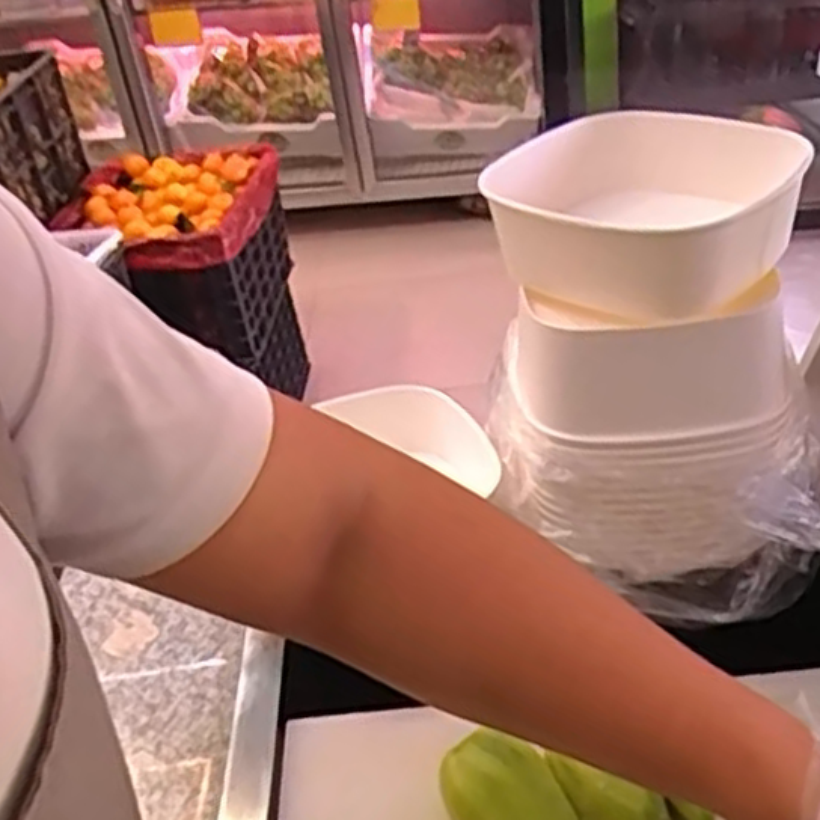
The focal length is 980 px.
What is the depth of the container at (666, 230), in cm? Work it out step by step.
Edge pixels: (477, 185), (797, 209)
Physical size ≈ 18.7 cm
Apparent size = √((797 − 477)² + (209 − 185)²) = 321 px
Distance from the camera = focal length × physical size / apparent size = 980 × 18.7 / 321 = 57.1 cm
